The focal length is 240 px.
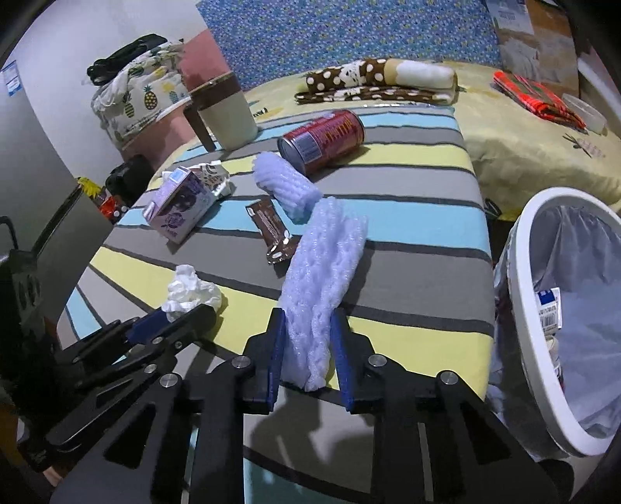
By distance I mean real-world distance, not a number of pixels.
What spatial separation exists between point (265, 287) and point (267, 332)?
71 millimetres

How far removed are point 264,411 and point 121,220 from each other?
50.3 cm

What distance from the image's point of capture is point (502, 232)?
1.368 feet

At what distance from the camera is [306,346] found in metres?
0.114

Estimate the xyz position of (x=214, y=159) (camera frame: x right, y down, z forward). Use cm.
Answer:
(-15.8, -17.5, 37.9)

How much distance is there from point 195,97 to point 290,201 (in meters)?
0.282

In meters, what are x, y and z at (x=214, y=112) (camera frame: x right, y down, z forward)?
(-0.142, -0.232, 0.311)

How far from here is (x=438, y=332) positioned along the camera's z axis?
0.365ft

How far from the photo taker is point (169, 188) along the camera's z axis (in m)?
0.212

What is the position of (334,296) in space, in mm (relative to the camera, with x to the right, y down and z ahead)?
(16, 20, 127)

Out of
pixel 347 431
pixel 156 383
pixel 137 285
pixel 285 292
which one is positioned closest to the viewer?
pixel 156 383

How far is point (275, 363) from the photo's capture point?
0.279ft

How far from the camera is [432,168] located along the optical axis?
0.193m

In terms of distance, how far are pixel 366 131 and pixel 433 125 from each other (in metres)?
0.092

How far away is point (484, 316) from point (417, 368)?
0.050m

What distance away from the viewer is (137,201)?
411 millimetres

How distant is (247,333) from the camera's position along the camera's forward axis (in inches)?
5.85

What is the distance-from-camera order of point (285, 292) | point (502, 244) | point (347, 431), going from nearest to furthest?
point (347, 431) < point (285, 292) < point (502, 244)

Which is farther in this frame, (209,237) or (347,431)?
(209,237)

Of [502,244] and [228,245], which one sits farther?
[502,244]

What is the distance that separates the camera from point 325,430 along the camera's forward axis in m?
0.098

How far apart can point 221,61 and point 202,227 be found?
155.6cm

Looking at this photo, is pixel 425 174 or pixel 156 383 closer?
pixel 156 383
